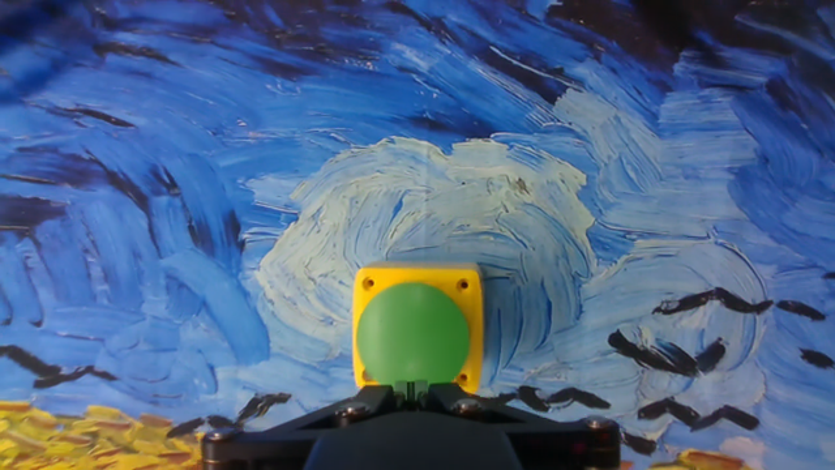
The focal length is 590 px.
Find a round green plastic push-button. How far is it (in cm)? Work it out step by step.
Pixel: (412, 332)
Opposite edges: (356, 335), (467, 332)
Span in pixels = √((467 − 356)² + (335 − 332)²) = 111 px
Real span ≈ 5.7 cm
Depth = focal length × real span / span in pixels = 590 × 5.7 / 111 = 30.3 cm
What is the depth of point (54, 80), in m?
0.41
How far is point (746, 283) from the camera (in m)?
0.36
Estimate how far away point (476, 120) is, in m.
0.38
